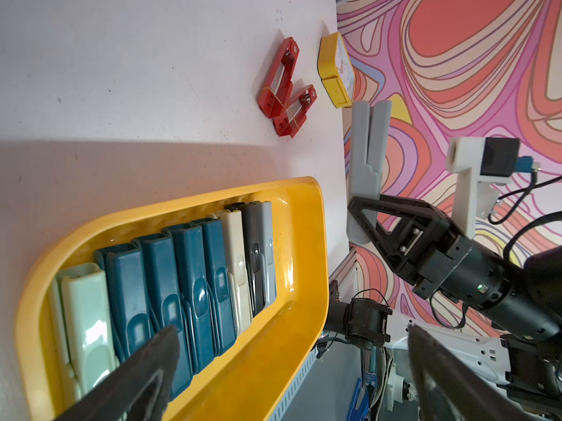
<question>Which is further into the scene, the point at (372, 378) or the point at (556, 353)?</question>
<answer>The farther one is the point at (372, 378).</answer>
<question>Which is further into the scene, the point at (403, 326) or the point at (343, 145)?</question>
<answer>The farther one is the point at (343, 145).</answer>
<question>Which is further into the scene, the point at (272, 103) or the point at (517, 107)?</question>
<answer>The farther one is the point at (517, 107).</answer>
